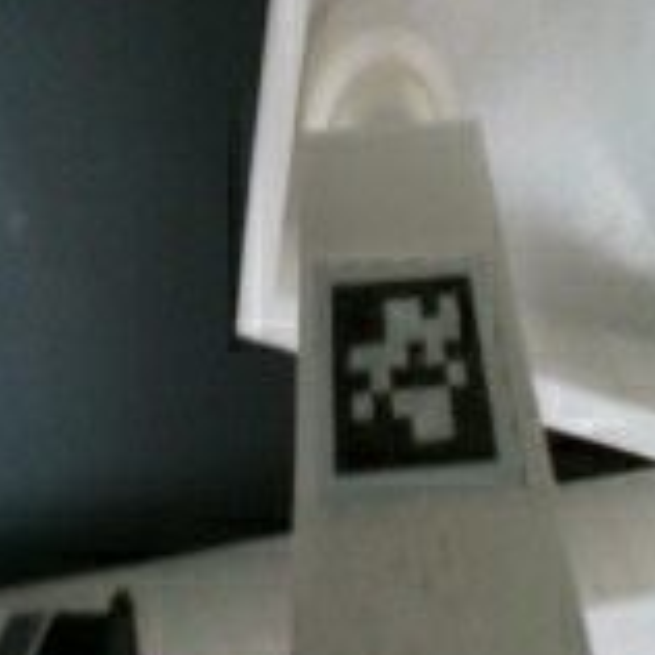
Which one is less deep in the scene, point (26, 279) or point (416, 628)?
point (416, 628)

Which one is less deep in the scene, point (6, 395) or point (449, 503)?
point (449, 503)

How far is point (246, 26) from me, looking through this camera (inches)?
approximately 5.8 inches

